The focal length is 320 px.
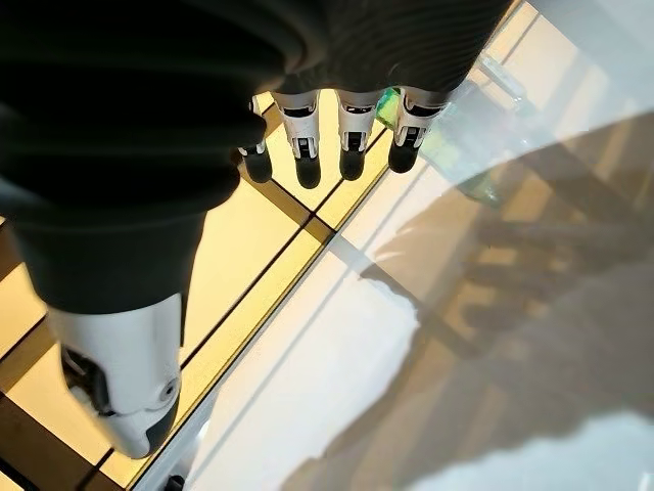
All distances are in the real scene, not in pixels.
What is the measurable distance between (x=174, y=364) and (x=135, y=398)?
0.010m

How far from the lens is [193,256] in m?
0.066

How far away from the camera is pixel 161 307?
66mm

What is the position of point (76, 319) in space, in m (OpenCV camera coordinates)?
(-0.044, 0.011, 0.061)

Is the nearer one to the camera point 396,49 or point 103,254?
point 103,254

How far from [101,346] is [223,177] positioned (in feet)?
0.135

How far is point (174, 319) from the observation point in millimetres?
69

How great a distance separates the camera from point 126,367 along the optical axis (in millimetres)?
68

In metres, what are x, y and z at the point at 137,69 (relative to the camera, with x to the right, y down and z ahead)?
(-0.024, -0.027, 0.045)

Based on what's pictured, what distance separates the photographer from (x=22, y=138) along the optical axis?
44mm

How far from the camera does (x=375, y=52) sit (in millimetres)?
76

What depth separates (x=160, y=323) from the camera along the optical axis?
0.222 ft

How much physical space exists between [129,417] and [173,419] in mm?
14

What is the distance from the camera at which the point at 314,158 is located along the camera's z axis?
0.181 metres

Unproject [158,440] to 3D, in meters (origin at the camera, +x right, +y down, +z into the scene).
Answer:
(-0.040, 0.046, 0.084)

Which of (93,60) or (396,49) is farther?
(396,49)

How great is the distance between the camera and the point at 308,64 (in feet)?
0.215

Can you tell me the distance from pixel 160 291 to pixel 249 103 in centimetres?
3.9

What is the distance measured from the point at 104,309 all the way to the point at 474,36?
9.8cm

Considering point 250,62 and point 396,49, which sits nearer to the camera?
point 250,62
